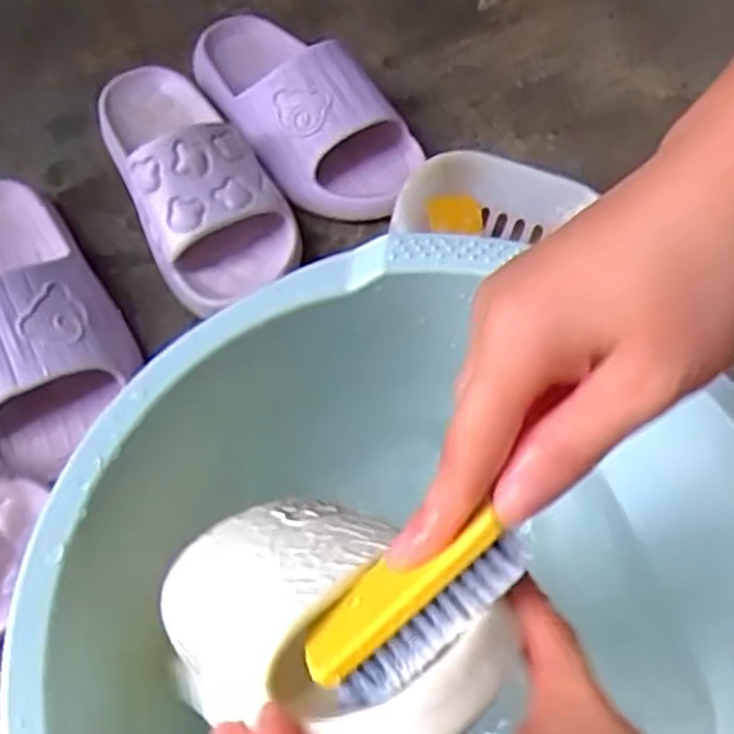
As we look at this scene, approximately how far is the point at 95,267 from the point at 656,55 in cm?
53.9

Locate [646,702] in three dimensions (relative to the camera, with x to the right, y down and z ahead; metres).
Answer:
(0.150, 0.180, 0.421)

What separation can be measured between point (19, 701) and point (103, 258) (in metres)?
0.365

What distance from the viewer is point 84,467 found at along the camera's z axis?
0.352 meters

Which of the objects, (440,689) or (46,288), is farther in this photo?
(46,288)

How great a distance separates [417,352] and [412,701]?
0.822ft

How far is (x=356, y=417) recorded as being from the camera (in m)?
0.476

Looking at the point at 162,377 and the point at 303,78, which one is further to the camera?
the point at 303,78

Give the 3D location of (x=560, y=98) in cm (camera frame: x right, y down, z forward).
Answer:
(17.0, -23.7, 69.0)

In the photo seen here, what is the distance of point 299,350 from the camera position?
423mm

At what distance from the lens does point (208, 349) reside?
1.274 ft

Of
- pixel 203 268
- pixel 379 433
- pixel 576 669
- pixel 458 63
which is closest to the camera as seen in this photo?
pixel 576 669

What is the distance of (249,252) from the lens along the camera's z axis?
1.882ft

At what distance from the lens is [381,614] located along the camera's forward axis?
24.8 centimetres

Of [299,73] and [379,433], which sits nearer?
[379,433]

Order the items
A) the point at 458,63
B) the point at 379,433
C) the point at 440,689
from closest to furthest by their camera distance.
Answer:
the point at 440,689 → the point at 379,433 → the point at 458,63

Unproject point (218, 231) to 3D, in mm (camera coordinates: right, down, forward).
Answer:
(-105, -96, 555)

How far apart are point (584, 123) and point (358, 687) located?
22.59 inches

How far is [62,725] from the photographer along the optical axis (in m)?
0.307

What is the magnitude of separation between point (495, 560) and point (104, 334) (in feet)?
1.186

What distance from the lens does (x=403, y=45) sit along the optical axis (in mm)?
722

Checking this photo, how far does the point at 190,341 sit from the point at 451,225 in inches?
10.70

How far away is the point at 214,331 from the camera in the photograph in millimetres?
392
